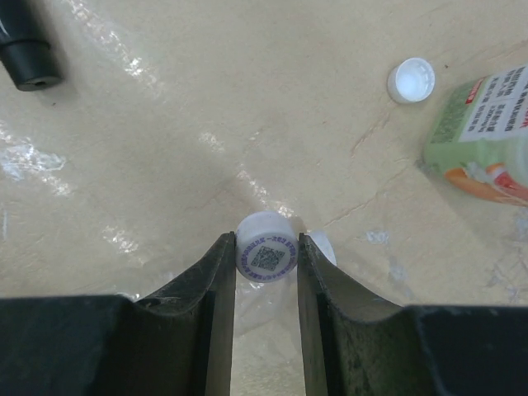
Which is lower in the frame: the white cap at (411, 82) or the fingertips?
the fingertips
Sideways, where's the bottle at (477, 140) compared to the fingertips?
12.8 cm to the right
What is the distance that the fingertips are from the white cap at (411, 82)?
17.1 cm
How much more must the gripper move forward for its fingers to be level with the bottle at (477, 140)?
7.4 cm
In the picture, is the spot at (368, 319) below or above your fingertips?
below
